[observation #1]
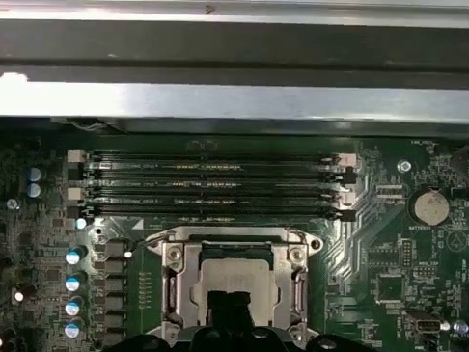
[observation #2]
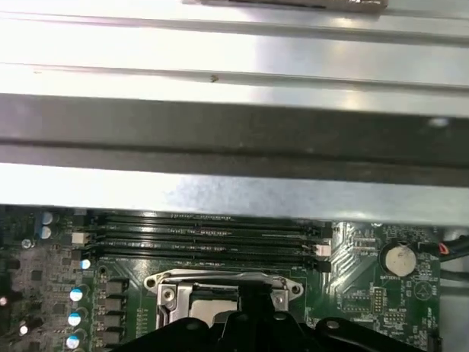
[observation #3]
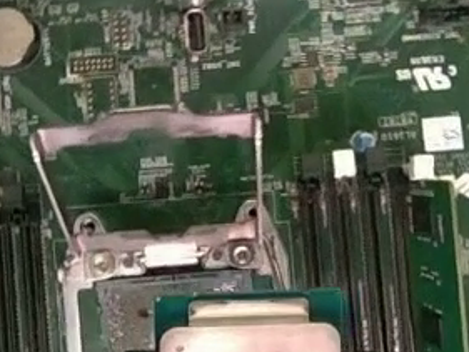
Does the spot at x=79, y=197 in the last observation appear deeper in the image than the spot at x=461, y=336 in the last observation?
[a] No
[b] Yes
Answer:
b
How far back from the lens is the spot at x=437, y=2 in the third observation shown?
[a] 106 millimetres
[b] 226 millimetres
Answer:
b
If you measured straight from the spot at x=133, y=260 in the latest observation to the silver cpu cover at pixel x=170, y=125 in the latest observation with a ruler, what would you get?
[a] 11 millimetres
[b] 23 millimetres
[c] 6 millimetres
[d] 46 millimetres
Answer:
d
